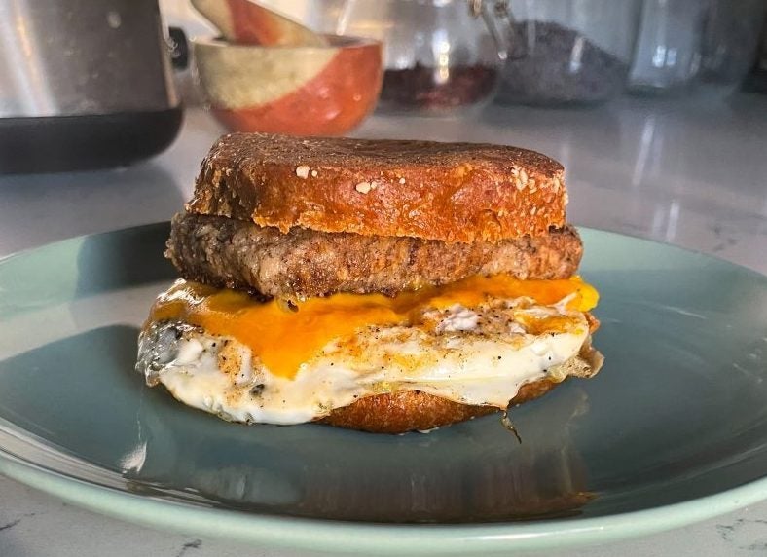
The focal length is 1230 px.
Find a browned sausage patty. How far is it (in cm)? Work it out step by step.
Position in the image: (352, 257)
Edges: (165, 254), (577, 263)
Span in pixels = sqrt((577 - 165)**2 + (263 - 254)**2) = 412 px
True span ~ 10.1 cm
Depth = focal length * true span / span in pixels = 1230 * 10.1 / 412 = 30.2 cm
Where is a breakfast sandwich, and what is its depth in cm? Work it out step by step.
Position in the image: (370, 285)
Edges: (156, 301), (588, 285)
Span in pixels = sqrt((588 - 156)**2 + (301 - 285)**2) = 432 px
True span ~ 10.5 cm
Depth = focal length * true span / span in pixels = 1230 * 10.5 / 432 = 29.9 cm
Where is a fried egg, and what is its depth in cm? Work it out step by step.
Position in the image: (362, 346)
Edges: (140, 357), (588, 334)
Span in pixels = sqrt((588 - 140)**2 + (357 - 334)**2) = 449 px
True span ~ 10.7 cm
Depth = focal length * true span / span in pixels = 1230 * 10.7 / 449 = 29.3 cm
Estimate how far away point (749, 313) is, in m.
0.338
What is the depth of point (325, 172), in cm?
29.3
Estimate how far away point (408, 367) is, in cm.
28.7
